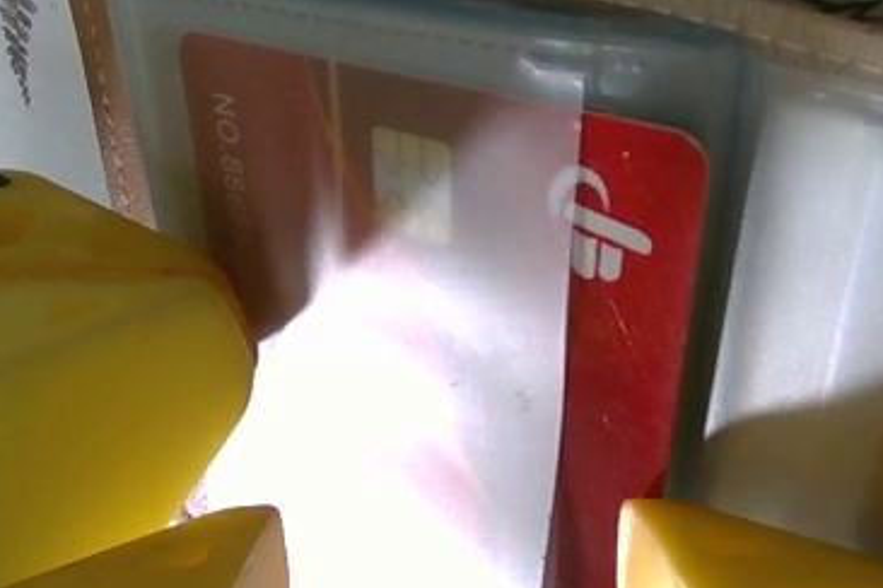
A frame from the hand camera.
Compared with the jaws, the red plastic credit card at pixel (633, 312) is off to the right.
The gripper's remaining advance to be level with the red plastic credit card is 0.2 in.
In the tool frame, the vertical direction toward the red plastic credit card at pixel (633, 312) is up.
